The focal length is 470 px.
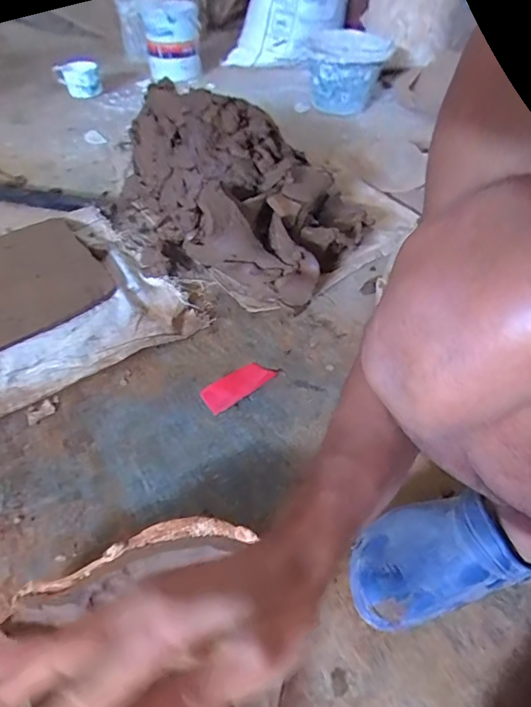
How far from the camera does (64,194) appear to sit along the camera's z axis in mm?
991

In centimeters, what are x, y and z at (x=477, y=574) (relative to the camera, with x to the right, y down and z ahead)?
(20.9, 21.8, 46.4)

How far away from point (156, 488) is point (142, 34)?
1.426 metres

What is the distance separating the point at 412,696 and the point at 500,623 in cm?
12.3

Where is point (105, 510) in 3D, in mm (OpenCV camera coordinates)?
(-191, 187, 560)

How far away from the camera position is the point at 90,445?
0.620 metres

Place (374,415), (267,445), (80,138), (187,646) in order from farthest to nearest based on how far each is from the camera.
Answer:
(80,138) > (267,445) > (374,415) > (187,646)

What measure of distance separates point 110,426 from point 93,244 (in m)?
0.403

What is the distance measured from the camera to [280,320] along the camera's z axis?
788 mm

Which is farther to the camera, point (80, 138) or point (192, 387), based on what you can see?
point (80, 138)

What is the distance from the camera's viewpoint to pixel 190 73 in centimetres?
145.8

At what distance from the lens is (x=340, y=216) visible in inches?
35.51

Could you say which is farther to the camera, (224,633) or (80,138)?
(80,138)

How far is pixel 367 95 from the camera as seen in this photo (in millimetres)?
1289

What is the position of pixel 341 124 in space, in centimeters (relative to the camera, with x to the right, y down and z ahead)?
(20.5, -61.8, 126.7)

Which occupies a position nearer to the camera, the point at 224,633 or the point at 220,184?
the point at 224,633

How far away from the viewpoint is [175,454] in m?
0.613

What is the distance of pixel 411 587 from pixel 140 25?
159.4cm

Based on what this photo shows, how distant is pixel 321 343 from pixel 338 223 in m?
0.261

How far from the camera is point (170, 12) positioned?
1.326 metres

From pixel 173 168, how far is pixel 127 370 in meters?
0.410

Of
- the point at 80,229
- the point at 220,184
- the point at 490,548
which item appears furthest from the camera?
the point at 80,229

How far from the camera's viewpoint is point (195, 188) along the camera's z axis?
876 mm
